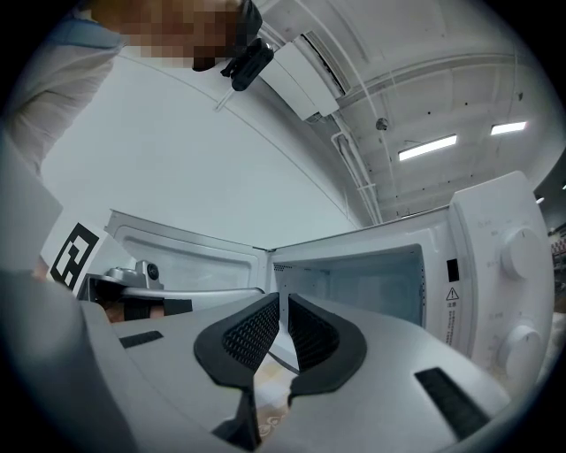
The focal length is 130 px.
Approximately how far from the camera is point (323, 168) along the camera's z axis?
2.065m

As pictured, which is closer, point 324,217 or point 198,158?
point 198,158

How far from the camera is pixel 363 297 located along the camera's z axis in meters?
0.347

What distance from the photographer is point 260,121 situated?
3.714ft

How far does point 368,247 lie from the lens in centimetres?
15.6

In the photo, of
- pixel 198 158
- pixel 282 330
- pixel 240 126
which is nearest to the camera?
pixel 282 330

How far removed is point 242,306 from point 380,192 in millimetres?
4640

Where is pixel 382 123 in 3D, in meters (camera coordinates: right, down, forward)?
(1.371, -1.464, 1.320)

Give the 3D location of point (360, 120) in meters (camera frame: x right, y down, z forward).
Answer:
(1.434, -2.024, 1.905)

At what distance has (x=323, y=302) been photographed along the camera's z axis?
87 mm

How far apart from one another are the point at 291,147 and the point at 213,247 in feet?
5.248

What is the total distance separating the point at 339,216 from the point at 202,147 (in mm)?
2049

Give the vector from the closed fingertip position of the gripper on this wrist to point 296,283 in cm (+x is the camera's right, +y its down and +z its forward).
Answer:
(4.2, 9.7, 24.1)

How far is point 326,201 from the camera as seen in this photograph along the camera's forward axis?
1843 mm

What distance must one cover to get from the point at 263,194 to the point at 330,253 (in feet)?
2.809

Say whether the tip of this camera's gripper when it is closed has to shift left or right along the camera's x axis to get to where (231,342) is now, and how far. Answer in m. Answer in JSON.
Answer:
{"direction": "left", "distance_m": 0.020}

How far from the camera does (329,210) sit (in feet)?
6.081

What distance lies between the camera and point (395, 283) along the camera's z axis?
11.31 inches

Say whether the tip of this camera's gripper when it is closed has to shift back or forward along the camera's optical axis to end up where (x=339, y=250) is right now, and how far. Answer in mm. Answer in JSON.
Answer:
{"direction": "forward", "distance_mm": 81}

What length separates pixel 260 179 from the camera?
3.206ft

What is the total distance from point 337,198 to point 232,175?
1.930m

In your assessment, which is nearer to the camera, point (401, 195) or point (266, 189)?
point (266, 189)

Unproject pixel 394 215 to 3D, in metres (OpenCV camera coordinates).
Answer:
(4.109, -0.486, 4.122)

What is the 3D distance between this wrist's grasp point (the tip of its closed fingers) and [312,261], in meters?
0.143

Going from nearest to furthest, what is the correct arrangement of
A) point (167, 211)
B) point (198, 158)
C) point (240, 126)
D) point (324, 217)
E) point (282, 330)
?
point (282, 330)
point (167, 211)
point (198, 158)
point (240, 126)
point (324, 217)

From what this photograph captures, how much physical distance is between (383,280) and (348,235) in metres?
0.272
